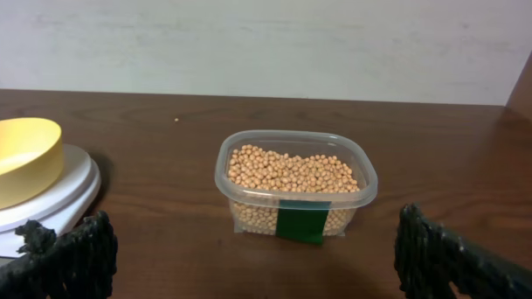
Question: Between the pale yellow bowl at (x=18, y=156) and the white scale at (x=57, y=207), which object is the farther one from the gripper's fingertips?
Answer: The pale yellow bowl

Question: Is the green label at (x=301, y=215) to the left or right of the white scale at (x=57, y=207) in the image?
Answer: Right

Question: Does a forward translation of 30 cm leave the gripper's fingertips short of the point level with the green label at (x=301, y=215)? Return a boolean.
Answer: False

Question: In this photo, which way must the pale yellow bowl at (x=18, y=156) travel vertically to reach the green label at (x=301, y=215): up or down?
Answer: Down

